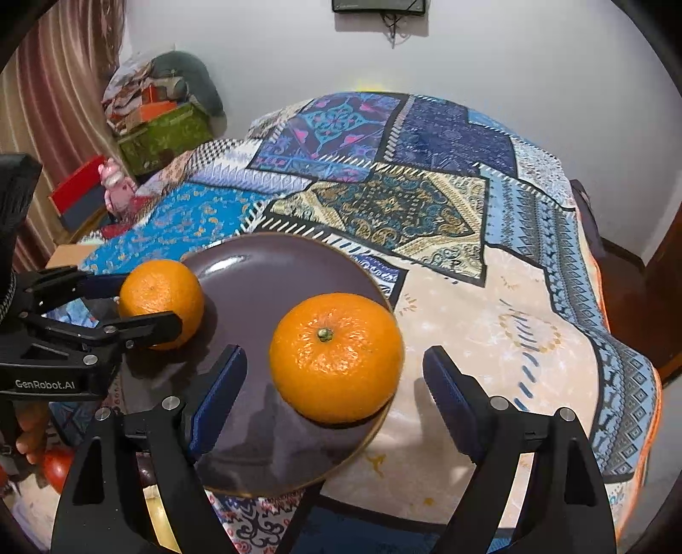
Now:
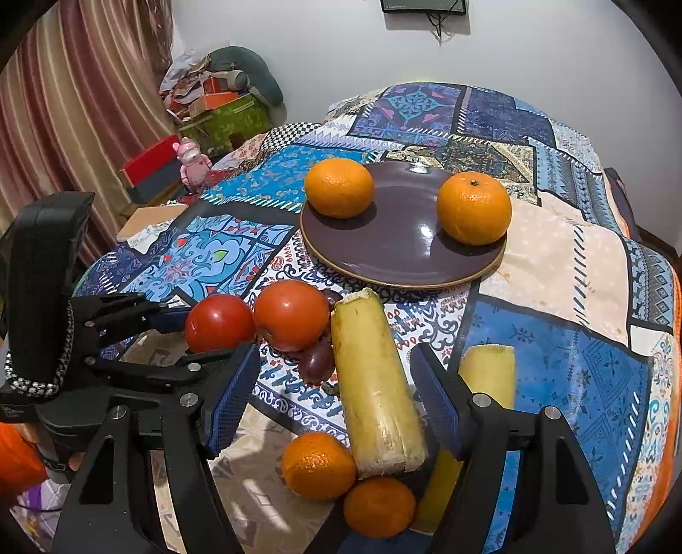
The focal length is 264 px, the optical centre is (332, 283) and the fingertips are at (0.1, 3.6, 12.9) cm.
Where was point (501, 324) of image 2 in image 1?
[346, 535]
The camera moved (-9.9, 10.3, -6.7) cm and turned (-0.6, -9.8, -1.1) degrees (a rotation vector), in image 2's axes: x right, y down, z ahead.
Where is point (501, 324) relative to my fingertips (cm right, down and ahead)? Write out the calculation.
Match in image 1: (346, 535)
Lens distortion: too large to triangulate
Depth by eye ≈ 15.7 cm
Right of the camera ≈ 11.9 cm
Down from the camera ≈ 2.9 cm
Offset = (right, down, depth) - fingertips = (11.9, 2.9, 15.7) - (0.1, 3.6, 12.9) = (11.8, -0.7, 2.8) cm
Between the fingers? no
